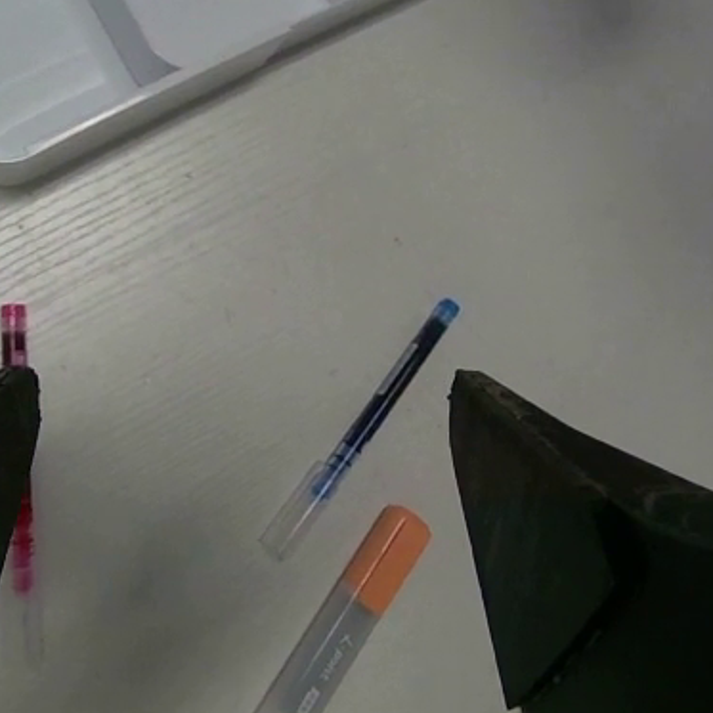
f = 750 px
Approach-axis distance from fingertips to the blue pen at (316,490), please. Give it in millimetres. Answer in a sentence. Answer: The along-axis distance from the fingertips to the blue pen at (316,490) works out to 65 millimetres.
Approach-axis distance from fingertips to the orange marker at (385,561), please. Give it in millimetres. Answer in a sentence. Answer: The along-axis distance from the fingertips to the orange marker at (385,561) works out to 39 millimetres.
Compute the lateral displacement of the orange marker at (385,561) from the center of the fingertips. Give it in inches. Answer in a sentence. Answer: The left/right displacement of the orange marker at (385,561) relative to the tool tip is 2.2 inches right.
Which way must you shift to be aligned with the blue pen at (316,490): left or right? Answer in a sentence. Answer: The blue pen at (316,490) lies to the gripper's right.
